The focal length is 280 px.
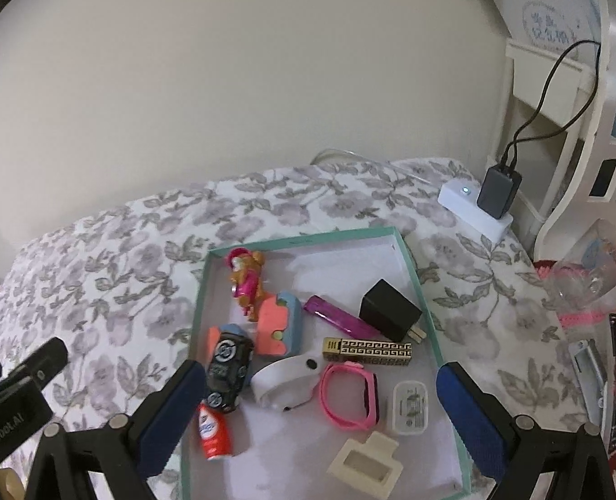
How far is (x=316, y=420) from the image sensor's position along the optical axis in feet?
0.687

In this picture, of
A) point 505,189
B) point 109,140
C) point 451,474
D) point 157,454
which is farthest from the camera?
point 109,140

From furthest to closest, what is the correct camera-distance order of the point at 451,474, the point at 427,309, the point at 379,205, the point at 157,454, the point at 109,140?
the point at 109,140
the point at 379,205
the point at 427,309
the point at 451,474
the point at 157,454

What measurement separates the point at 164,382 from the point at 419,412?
0.255 m

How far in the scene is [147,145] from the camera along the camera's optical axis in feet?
1.589

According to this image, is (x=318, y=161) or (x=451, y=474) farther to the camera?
(x=318, y=161)

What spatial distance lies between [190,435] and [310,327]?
0.167 m

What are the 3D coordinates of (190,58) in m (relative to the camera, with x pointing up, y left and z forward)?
(0.346, 0.208, 0.377)

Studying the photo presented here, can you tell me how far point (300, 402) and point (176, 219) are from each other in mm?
372

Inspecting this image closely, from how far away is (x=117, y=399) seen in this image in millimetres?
232

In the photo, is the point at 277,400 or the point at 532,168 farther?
the point at 532,168

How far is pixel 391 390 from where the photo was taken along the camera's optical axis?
0.720ft

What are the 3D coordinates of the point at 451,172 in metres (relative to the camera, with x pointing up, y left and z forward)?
(0.151, -0.261, 0.454)

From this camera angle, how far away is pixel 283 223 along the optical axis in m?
0.395

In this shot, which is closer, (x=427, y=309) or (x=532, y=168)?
(x=427, y=309)

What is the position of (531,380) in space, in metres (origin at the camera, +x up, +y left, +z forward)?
(-0.128, -0.231, 0.195)

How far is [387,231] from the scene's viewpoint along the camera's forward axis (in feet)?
1.070

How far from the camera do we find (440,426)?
0.188m

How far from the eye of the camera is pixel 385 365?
0.778 ft

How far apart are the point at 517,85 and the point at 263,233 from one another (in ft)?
1.752

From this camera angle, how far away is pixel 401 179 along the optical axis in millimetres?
446

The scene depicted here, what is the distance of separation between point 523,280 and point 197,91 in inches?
23.60

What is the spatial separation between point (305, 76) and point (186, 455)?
55.5 centimetres
